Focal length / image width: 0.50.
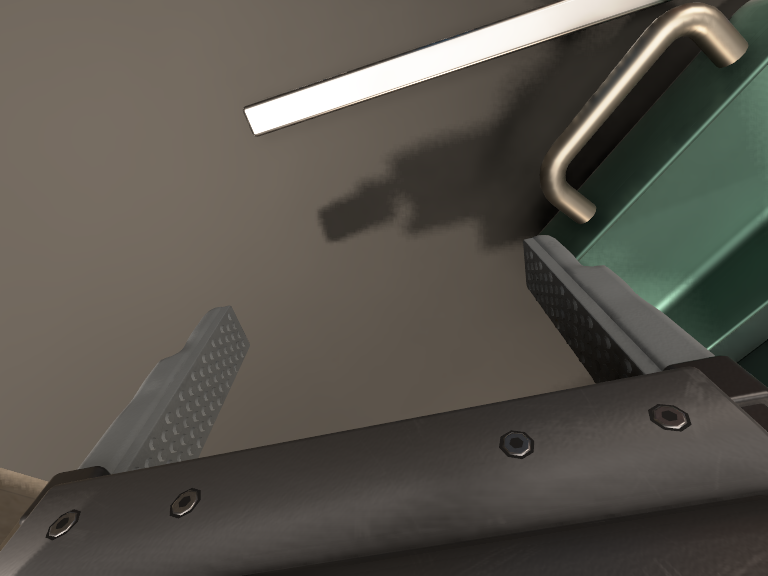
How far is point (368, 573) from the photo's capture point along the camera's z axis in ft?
0.150

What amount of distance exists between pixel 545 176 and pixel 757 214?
0.139 metres

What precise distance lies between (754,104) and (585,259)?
3.84 inches

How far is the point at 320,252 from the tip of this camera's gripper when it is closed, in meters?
0.093

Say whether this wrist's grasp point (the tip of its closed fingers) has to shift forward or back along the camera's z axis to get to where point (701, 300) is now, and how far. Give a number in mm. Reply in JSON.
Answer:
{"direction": "forward", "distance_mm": 66}

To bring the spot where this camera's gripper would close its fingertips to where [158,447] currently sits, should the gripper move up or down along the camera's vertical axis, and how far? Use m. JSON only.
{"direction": "down", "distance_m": 0.037}

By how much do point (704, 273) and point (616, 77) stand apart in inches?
5.51

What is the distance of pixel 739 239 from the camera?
0.215 meters

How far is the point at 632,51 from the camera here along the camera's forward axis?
144 millimetres

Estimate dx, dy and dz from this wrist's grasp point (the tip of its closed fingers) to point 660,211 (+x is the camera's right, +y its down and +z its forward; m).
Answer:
(0.145, -0.042, 0.053)

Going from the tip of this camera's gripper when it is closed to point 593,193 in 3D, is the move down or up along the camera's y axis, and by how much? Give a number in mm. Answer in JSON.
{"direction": "up", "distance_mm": 47}

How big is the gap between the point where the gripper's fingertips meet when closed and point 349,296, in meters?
0.100

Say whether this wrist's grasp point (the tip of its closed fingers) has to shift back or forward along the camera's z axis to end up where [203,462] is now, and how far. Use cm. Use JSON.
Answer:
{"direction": "back", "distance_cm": 8.5}

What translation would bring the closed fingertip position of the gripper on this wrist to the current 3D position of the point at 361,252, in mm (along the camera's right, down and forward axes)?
(-11, -24, 84)

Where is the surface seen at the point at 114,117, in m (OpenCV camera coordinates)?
(-0.132, -0.084, 0.196)

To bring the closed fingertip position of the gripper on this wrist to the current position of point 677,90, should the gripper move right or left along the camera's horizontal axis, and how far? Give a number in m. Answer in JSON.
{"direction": "right", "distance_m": 0.128}

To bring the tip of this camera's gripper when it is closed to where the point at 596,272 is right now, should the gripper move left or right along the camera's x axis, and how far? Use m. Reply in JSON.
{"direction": "right", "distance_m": 0.062}

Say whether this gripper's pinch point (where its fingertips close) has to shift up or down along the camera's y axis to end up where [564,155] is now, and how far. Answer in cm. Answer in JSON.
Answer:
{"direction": "up", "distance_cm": 5.5}

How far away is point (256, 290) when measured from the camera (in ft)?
0.805

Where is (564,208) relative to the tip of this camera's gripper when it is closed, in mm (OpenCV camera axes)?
(79, -36, 16)
